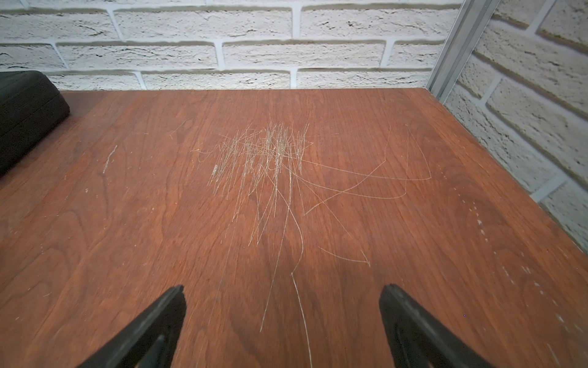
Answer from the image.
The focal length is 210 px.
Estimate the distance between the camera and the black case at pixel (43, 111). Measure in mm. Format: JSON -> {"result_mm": 284}
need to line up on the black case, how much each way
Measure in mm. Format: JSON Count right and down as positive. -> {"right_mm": -334, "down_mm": -40}
